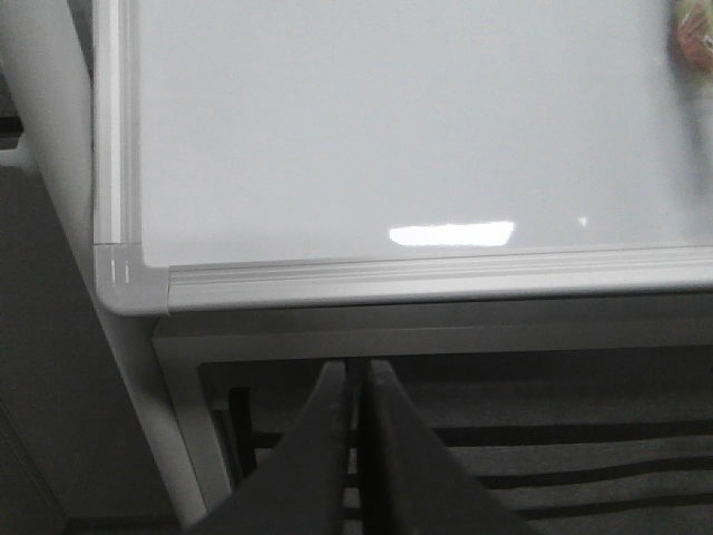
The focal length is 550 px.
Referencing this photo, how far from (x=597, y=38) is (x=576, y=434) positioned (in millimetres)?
224

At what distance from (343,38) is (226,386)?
191 mm

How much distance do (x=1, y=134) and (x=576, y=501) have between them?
38.7 cm

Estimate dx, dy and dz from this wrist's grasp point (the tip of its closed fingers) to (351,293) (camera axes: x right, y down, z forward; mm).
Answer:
(-2, -13, 115)

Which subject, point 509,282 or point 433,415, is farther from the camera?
point 433,415

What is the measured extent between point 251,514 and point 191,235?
18.7 centimetres

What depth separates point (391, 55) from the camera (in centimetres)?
23.4

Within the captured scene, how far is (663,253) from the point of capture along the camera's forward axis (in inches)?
9.07

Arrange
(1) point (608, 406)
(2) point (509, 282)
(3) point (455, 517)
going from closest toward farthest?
(3) point (455, 517), (2) point (509, 282), (1) point (608, 406)

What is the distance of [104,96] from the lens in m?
0.232

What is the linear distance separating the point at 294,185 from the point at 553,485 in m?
0.267

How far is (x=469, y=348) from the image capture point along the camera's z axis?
0.839 ft

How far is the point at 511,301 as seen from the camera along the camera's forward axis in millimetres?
231

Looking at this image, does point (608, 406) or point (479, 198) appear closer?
point (479, 198)

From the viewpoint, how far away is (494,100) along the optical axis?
23.3 centimetres

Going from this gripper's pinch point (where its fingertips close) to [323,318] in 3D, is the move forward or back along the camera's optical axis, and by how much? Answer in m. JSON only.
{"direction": "forward", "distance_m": 0.125}

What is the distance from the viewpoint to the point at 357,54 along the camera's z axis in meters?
0.234

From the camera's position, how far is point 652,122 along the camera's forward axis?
0.754 feet

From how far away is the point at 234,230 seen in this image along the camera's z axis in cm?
23.7

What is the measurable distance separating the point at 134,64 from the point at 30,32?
0.146ft

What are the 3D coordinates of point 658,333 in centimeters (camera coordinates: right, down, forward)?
(13.3, 3.9, 24.4)

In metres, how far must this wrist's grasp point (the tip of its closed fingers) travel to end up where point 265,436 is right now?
0.245

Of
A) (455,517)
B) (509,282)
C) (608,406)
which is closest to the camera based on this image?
(455,517)

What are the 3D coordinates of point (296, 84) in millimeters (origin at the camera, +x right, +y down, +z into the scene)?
(-26, -69, 235)

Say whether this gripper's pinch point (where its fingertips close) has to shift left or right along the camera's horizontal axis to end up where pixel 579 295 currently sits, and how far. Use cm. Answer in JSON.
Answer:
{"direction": "right", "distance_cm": 9.3}

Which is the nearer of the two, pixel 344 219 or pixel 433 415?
pixel 344 219

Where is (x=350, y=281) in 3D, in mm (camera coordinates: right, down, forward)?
(-3, 15, 233)
